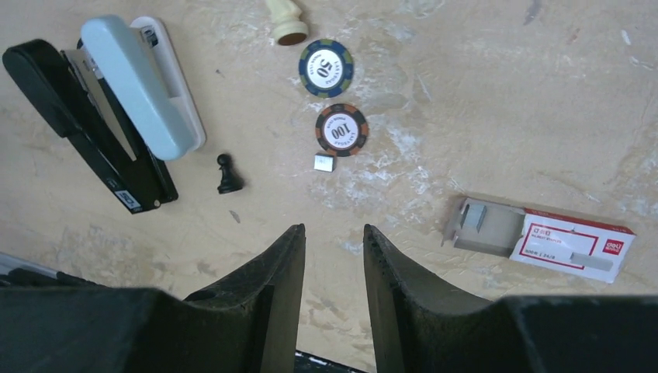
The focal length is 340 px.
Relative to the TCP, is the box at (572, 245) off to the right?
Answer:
yes
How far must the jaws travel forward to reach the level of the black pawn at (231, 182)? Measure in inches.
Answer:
4.6 in along the approach axis.
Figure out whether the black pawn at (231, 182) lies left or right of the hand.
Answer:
For the black pawn at (231, 182), it's left.
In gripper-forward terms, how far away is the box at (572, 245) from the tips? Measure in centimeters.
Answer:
The box at (572, 245) is 4.7 cm ahead.
